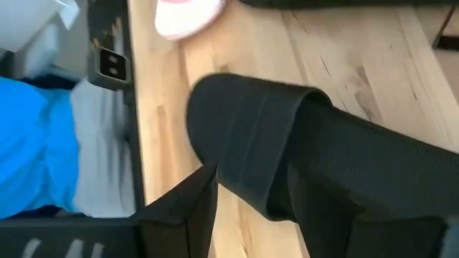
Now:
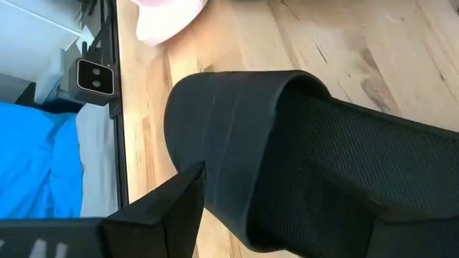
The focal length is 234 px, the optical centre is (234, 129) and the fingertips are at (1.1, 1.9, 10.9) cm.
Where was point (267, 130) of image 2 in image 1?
[287, 133]
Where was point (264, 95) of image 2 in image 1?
[286, 105]
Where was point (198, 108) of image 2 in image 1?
[224, 107]
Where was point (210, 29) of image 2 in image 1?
[227, 32]
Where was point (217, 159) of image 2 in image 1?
[242, 152]
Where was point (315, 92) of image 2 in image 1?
[323, 102]
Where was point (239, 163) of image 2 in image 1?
[264, 156]
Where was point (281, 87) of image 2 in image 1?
[300, 101]
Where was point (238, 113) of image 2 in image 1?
[263, 117]
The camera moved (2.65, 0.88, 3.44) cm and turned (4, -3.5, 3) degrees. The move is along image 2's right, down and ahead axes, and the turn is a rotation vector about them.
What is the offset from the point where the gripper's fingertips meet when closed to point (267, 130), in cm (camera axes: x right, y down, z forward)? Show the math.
In image 1: (287, 133)
Lens distortion: small
Corrected for the turn = (287, 133) rotated by (-4, 3.5, -3) degrees = (303, 146)
Parallax in x = 303 − 267 = 36 px
Pixels from centre = 303 − 234 = 69 px
Depth = (focal length × move right − pixels from centre × move ahead) / parallax = (234 × 2.65 − 69 × 3.44) / 36 = (620.1 − 237.36) / 36 = 382.74 / 36 = 10.6 cm
Right of the camera = (x − centre x) × depth / focal length = (267 − 234) × 10.6 / 234 = 1.5 cm
Down from the camera = (y − centre y) × depth / focal length = (130 − 129) × 10.6 / 234 = 0.0 cm
From the fingertips = (right, down, depth) − fingertips = (1.5, 0.0, 10.6) − (1.1, 1.9, 10.9) = (0.4, -1.9, -0.3) cm
Between the fingers? no
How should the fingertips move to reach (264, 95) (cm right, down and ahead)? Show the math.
In image 1: (286, 105)
Lens distortion: small
Corrected for the turn = (286, 105) rotated by (-4, 3.5, -3) degrees = (300, 118)
Parallax in x = 300 − 264 = 36 px
Pixels from centre = 300 − 234 = 66 px
Depth = (focal length × move right − pixels from centre × move ahead) / parallax = (234 × 2.65 − 66 × 3.44) / 36 = (620.1 − 227.04) / 36 = 393.06 / 36 = 10.9 cm
Right of the camera = (x − centre x) × depth / focal length = (264 − 234) × 10.9 / 234 = 1.4 cm
Down from the camera = (y − centre y) × depth / focal length = (95 − 129) × 10.9 / 234 = -1.6 cm
From the fingertips = (right, down, depth) − fingertips = (1.4, -1.6, 10.9) − (1.1, 1.9, 10.9) = (0.3, -3.5, 0.0) cm
Between the fingers? no
